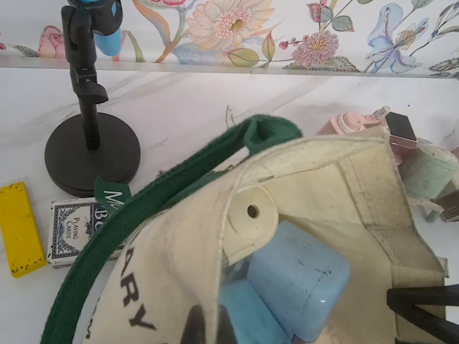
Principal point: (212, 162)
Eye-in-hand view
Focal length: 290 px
quick one: x, y, z of the yellow bar from the camera in mm? axes x forward, y right, z up. (292, -188, -81)
